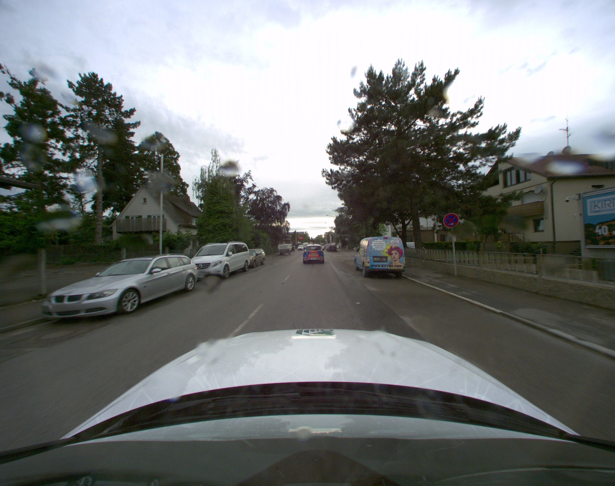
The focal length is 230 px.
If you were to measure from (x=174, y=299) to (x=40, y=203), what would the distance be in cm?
2931

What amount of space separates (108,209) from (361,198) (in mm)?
47848

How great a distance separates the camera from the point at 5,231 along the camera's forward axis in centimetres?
3043

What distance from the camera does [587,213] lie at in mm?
14295

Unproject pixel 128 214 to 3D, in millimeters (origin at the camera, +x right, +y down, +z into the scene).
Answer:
(-23525, -3481, 29584)

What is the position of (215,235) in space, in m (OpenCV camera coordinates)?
(-8.80, -0.55, 20.98)

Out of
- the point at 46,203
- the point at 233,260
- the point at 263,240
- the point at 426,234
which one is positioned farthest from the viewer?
the point at 426,234

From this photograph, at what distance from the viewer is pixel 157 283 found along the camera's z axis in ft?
22.5

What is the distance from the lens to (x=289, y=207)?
156 ft

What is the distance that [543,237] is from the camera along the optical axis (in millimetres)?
20655

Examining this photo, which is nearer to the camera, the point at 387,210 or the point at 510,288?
the point at 510,288

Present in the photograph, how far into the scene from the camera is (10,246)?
75.8 feet

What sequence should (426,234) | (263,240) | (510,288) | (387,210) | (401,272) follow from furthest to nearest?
1. (426,234)
2. (263,240)
3. (387,210)
4. (401,272)
5. (510,288)

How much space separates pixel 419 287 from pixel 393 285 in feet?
2.78

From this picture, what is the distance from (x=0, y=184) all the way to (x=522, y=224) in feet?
114

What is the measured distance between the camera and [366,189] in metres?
12.7

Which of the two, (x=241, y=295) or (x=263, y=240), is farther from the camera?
(x=263, y=240)

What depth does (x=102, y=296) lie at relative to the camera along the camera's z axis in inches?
210

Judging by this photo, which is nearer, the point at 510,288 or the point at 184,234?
the point at 510,288

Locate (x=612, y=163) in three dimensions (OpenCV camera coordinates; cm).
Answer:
(2701, -694, 2069)

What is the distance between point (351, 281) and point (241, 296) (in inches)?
172

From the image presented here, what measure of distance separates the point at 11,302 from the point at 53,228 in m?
25.8

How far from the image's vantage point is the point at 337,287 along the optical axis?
7.96 m
